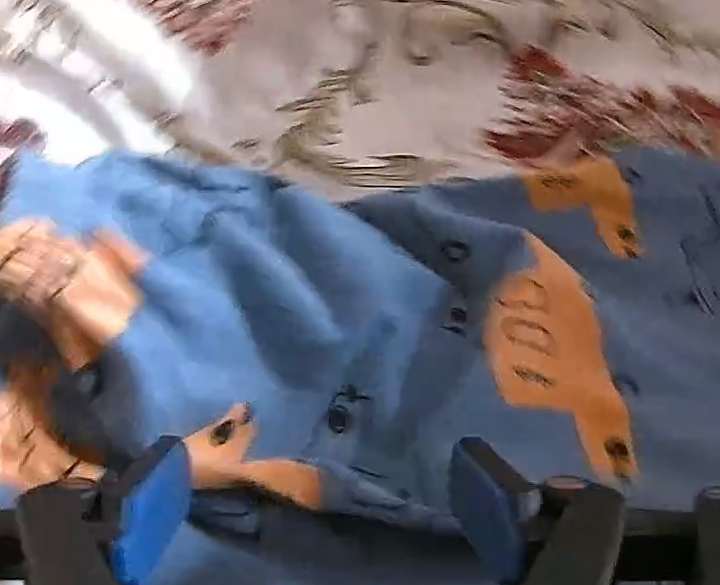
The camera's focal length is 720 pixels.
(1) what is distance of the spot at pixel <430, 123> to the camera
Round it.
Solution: Its depth is about 0.40 m.
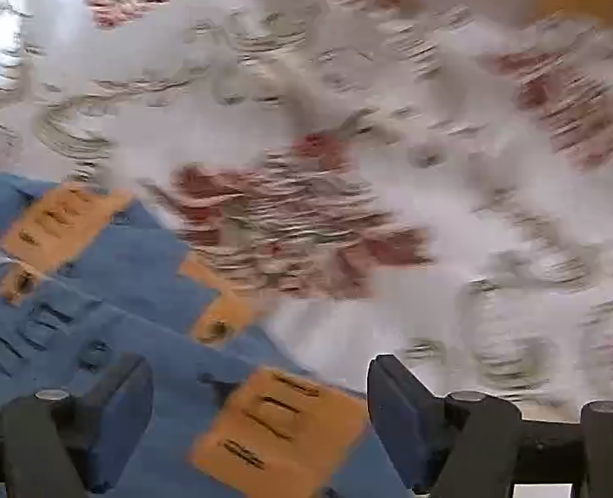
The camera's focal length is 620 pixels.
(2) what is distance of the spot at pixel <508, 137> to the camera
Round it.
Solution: Its depth is about 0.44 m.
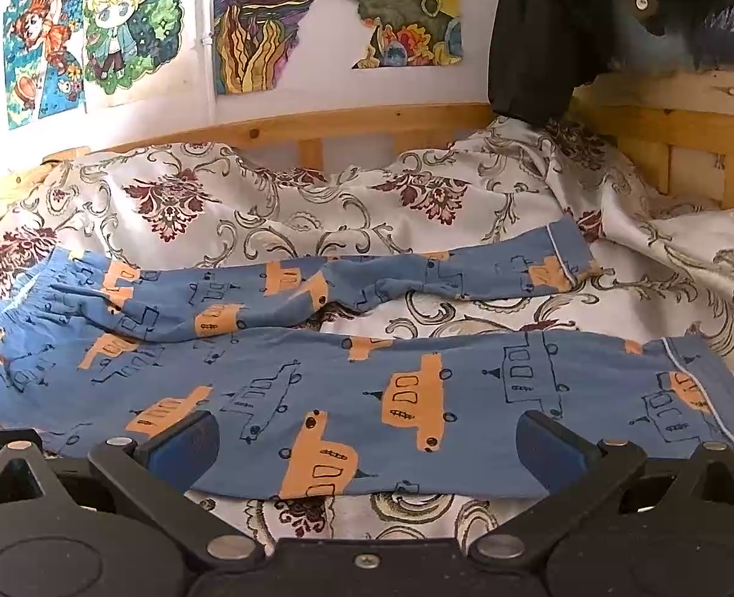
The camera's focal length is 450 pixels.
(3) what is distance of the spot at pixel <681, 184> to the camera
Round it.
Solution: Its depth is about 0.57 m.
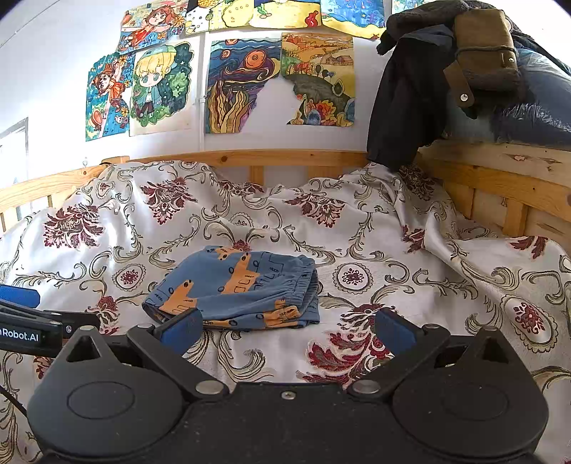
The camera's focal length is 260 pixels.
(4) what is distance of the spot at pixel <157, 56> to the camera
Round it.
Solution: Its depth is about 0.74 m.
